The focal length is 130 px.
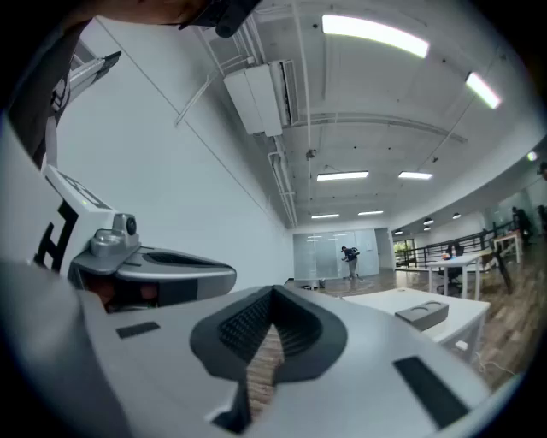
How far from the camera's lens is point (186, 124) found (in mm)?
796

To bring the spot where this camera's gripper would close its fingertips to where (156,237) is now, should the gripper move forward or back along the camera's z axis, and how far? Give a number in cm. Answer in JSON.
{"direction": "forward", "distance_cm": 50.6}

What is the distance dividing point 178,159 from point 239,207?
1021 millimetres

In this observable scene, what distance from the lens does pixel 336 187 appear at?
4.45 meters

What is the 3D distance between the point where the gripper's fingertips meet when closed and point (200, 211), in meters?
1.10

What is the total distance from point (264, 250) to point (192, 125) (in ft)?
7.77

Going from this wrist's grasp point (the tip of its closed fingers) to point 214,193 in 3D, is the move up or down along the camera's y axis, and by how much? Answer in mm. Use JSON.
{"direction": "up", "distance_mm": 339}

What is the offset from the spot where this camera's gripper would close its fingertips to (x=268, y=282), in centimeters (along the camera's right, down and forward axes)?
(-12.6, 130.7, 264.6)

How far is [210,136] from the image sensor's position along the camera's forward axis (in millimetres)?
1122

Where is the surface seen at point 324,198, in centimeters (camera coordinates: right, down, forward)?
(213.9, -104.8, 531.3)

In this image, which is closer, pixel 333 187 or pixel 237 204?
pixel 237 204

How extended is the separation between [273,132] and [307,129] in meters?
1.12

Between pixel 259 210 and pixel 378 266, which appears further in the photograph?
pixel 378 266

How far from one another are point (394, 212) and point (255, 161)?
263.60 inches

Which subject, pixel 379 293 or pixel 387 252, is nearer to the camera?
pixel 379 293

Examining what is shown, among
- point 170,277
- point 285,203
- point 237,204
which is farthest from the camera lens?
point 285,203

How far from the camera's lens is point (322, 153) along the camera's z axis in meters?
2.93

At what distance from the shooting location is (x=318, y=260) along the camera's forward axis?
5.61 m

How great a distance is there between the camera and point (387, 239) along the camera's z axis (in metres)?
4.90

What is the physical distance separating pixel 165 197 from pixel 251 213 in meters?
1.49

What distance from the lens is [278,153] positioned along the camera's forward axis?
1981 mm

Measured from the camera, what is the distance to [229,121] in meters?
1.47

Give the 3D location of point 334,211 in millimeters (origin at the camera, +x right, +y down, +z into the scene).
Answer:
(2866, -508, 5844)

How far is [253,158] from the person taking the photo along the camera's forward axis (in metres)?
2.34

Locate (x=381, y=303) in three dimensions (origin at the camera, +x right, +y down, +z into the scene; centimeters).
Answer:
(69.7, 52.8, 61.4)

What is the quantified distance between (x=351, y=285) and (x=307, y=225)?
3229 mm

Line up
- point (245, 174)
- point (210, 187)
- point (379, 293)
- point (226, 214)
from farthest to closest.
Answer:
point (245, 174) > point (226, 214) > point (210, 187) > point (379, 293)
